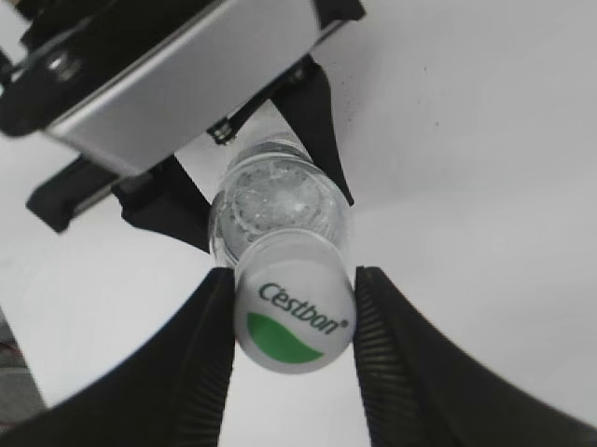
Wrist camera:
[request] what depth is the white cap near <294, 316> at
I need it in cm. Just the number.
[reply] 10.9
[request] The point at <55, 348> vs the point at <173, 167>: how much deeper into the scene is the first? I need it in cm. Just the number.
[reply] 8.2
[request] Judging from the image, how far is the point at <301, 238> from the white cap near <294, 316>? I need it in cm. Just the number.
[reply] 2.1
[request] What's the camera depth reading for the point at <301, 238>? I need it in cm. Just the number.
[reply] 12.0
